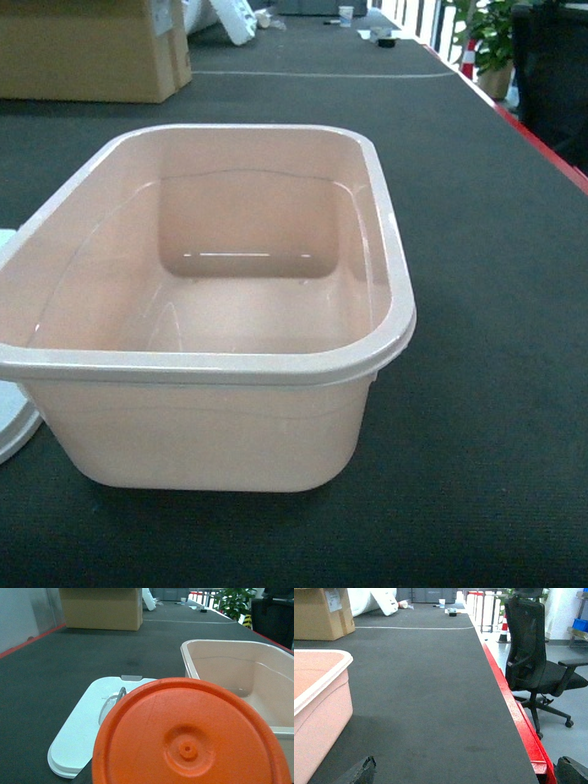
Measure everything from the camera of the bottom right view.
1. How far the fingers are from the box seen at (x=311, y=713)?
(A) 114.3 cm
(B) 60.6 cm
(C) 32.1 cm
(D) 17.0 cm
C
